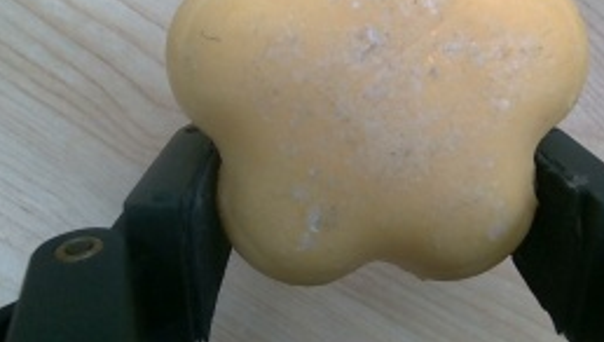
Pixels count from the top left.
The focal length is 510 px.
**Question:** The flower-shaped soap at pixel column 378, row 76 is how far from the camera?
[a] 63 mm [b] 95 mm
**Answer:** [a]

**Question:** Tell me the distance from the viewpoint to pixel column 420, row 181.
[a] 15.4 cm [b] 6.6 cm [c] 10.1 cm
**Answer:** [b]

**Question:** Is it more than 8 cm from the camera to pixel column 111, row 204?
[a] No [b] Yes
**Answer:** [b]

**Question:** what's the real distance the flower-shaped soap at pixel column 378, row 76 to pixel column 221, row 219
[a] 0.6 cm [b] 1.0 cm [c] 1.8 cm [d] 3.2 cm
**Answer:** [d]

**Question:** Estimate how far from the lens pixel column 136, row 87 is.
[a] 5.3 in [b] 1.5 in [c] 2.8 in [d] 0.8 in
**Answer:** [a]

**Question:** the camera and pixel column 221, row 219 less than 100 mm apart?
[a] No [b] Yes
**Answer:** [b]

